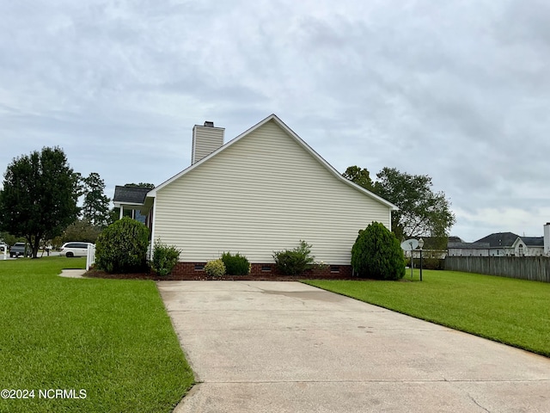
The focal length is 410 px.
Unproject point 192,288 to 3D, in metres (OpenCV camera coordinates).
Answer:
(-2.32, 2.32, 11.70)

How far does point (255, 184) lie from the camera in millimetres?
16797

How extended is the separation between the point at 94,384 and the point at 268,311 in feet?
14.9

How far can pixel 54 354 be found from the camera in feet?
14.7

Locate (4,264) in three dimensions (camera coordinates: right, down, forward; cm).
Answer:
(-1374, 295, 2109)

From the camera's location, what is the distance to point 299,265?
640 inches

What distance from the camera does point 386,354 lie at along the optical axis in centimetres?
506

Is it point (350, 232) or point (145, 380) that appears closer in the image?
point (145, 380)

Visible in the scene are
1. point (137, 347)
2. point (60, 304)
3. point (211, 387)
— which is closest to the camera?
point (211, 387)

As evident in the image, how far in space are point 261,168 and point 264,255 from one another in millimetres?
3529

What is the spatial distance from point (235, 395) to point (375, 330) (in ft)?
11.3

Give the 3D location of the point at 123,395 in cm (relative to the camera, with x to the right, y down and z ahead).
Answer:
(-126, 156, 343)

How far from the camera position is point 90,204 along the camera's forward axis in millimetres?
76438

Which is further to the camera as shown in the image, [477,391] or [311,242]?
[311,242]

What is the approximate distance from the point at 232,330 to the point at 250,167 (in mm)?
11198

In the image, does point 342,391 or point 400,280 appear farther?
point 400,280

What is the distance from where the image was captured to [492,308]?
9203 millimetres

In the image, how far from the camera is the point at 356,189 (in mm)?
18031

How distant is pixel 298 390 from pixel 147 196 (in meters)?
13.2

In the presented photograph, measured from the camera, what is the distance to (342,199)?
17766mm

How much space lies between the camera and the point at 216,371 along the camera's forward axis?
423 centimetres

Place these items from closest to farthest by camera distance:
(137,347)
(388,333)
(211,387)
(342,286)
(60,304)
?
(211,387)
(137,347)
(388,333)
(60,304)
(342,286)

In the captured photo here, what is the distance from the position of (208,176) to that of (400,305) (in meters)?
9.62
